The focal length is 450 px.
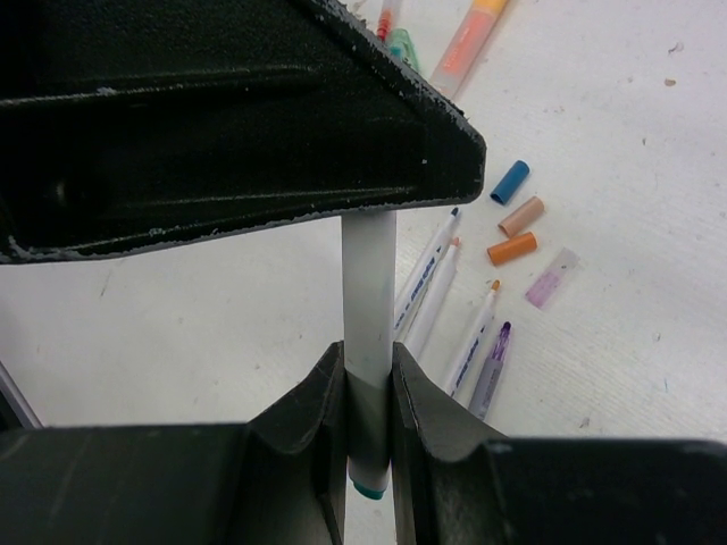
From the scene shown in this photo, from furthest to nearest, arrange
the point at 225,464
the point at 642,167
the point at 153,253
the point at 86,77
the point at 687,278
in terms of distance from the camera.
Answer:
the point at 153,253 > the point at 642,167 > the point at 687,278 > the point at 86,77 > the point at 225,464

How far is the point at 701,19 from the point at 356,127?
35.6cm

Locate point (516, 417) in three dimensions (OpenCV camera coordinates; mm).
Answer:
(86, 83, 267)

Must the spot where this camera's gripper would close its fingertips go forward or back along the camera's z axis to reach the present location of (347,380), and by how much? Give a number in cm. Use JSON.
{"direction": "back", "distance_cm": 3.5}

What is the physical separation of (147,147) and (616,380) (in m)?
0.268

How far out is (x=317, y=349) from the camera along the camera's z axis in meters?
0.320

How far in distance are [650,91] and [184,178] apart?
333mm

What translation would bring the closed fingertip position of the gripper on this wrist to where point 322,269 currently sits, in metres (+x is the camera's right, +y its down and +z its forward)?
(-0.037, -0.025, 0.188)

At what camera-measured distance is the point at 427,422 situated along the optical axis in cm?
8.3

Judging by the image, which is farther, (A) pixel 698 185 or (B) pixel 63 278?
(B) pixel 63 278

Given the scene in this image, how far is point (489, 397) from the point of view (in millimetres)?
271

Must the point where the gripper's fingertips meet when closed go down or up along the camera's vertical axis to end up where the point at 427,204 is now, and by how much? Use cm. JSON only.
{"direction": "up", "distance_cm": 3.2}

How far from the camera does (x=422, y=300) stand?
0.997ft

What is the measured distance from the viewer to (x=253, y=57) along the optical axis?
0.069 m

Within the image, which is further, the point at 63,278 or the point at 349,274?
the point at 63,278

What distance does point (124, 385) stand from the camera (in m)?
0.364

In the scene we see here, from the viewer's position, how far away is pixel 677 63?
0.299 meters

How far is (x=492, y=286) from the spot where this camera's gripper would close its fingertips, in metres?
0.164

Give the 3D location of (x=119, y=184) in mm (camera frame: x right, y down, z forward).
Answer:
(-42, -16, 74)

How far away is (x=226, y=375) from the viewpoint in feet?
1.105

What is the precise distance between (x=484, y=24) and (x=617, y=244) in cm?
19.7

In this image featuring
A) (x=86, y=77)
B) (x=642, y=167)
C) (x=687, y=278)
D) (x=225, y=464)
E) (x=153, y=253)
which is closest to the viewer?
(x=225, y=464)

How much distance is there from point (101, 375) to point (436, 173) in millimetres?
394

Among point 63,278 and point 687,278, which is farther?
point 63,278

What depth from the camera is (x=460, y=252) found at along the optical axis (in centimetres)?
30.8

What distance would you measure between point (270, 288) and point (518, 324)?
0.604 ft

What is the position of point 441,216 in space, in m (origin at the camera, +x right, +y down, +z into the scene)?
(0.049, -0.045, 0.320)
